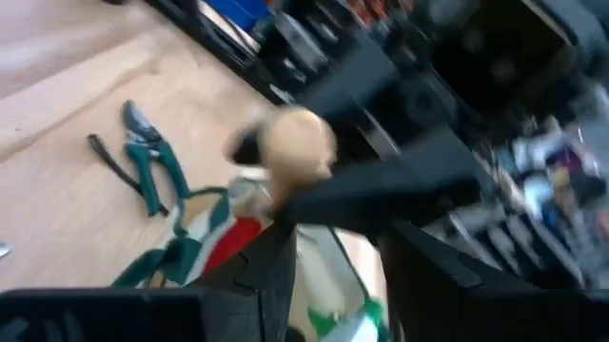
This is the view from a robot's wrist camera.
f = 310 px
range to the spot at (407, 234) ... 8.5 cm.
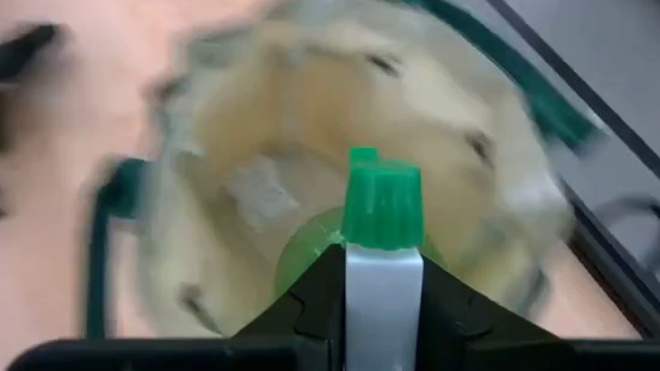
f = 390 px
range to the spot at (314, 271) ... 8.5 cm.
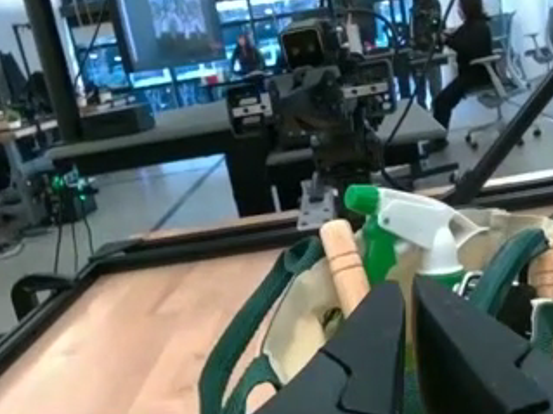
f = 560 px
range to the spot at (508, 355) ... 6.9 cm.
